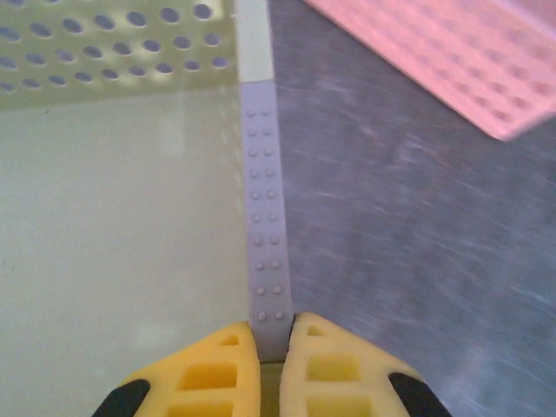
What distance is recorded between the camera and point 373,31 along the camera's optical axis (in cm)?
22.6

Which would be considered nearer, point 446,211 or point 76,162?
point 76,162

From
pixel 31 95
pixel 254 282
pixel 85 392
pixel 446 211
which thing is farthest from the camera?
pixel 446 211

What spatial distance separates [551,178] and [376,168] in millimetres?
120

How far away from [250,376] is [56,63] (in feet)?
0.596

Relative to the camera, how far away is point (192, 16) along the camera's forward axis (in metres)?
0.146

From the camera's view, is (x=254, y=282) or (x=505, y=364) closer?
(x=254, y=282)

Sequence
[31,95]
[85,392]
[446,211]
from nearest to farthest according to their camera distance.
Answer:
1. [85,392]
2. [31,95]
3. [446,211]

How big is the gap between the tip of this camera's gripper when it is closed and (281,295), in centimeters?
1.6

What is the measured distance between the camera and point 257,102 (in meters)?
0.094

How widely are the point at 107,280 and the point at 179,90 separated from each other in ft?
0.368

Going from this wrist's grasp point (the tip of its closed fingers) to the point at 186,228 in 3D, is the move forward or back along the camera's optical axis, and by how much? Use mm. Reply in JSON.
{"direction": "forward", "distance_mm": 91}

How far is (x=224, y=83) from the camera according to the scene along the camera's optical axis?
0.192 meters

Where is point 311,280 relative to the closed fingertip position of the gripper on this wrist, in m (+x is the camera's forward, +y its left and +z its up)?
(0.112, -0.021, -0.008)

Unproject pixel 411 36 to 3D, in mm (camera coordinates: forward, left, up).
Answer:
(208, -85, 107)

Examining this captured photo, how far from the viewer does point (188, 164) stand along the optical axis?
0.627 ft

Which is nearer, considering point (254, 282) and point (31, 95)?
point (254, 282)

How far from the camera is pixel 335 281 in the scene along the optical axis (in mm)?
206

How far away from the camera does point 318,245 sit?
0.690 ft

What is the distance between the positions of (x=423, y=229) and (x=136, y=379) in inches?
7.71

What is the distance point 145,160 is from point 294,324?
0.478 ft

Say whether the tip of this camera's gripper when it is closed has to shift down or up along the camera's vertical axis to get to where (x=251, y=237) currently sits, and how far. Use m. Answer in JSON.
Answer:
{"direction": "up", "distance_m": 0.027}

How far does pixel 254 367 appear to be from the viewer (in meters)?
0.067

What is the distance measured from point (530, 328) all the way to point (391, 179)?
122 millimetres

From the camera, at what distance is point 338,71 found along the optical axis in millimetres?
239

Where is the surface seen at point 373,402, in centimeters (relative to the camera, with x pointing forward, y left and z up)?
(5.6, -1.7, -3.2)

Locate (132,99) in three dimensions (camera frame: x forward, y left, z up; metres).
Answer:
(0.199, 0.083, 0.064)
